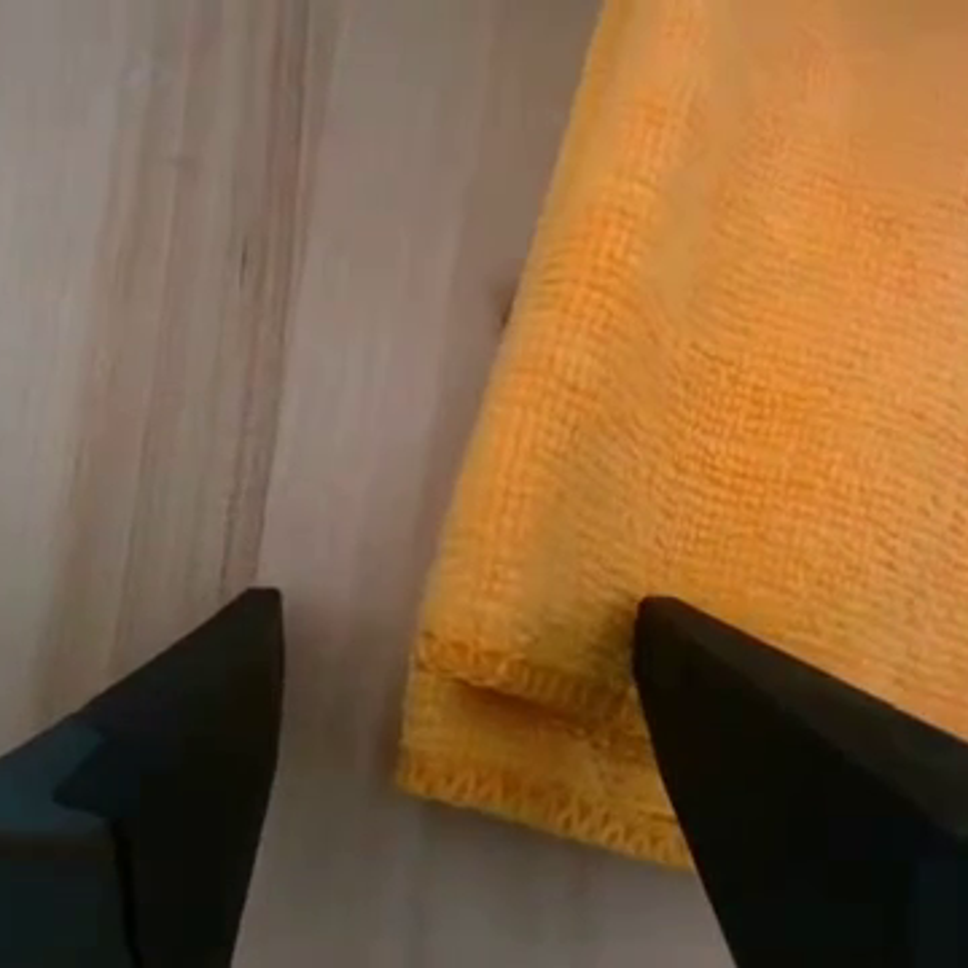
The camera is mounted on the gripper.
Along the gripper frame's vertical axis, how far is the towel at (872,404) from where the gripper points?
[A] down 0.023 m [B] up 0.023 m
B
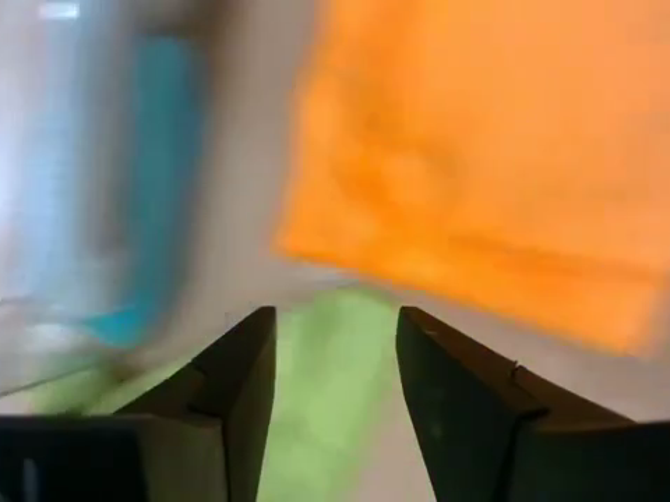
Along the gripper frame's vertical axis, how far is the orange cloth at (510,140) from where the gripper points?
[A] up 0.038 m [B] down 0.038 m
A
